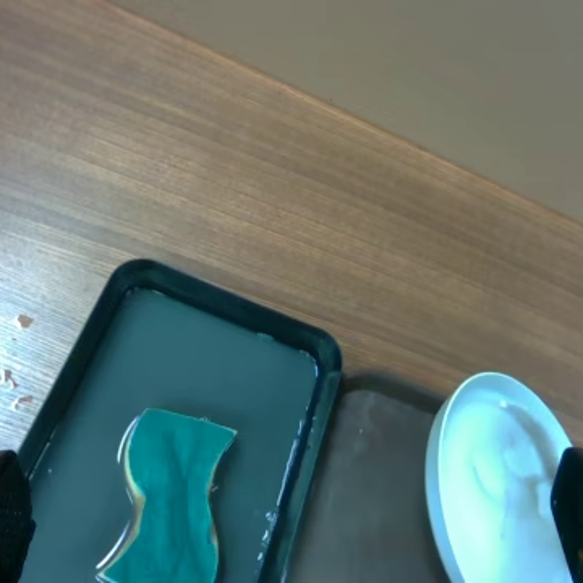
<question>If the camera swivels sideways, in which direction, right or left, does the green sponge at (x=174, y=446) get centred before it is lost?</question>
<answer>left</answer>
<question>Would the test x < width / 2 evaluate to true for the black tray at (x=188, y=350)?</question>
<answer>yes</answer>
